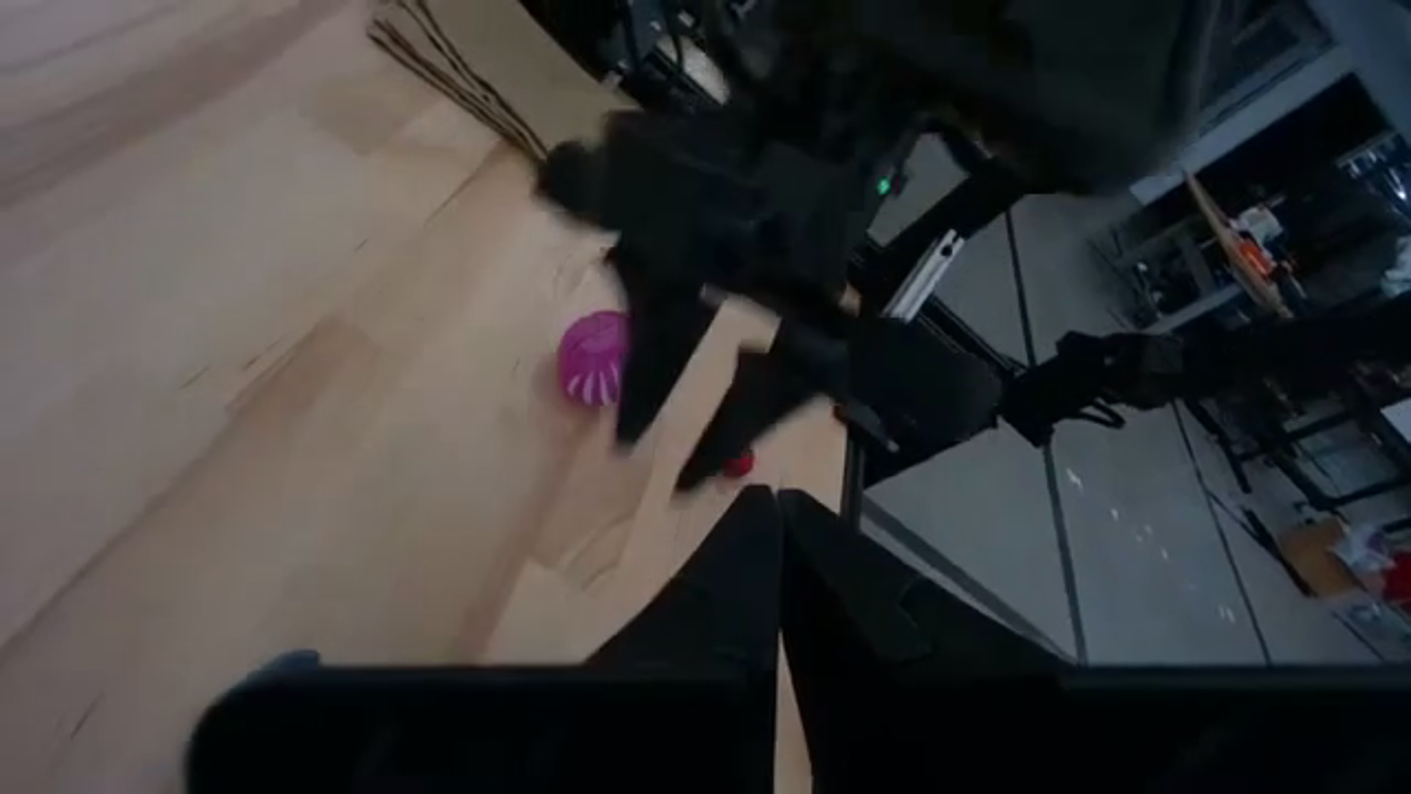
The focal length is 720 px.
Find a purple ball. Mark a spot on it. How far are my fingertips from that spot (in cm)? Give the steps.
Where the fingertips would meet: pixel (776, 529), depth ≈ 11.0 cm
Purple ball: pixel (596, 338), depth ≈ 39.7 cm
Ahead = object depth - fingertip depth = 39.7 - 11.0 = 28.7 cm
Right of the fingertips ≈ -7.3 cm
Down from the fingertips ≈ -5.5 cm
Straight-line distance = √(ahead² + right² + down²) = √(28.7² + (-7.3)² + (-5.5)²) = 30.1 cm
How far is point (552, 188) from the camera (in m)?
0.283
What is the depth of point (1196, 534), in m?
4.051
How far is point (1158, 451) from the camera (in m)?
4.406
